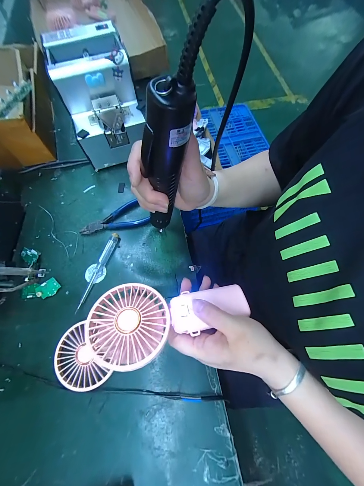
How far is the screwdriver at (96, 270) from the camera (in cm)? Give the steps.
Edges: (118, 234), (74, 313)
True size across the view ≈ 14.9 cm
Size in the image = √((118 − 74)² + (313 − 234)²) = 90 px
Focal length ≈ 190 px
Depth = focal length × true size ÷ size in the image = 190 × 14.9 ÷ 90 = 31.5 cm
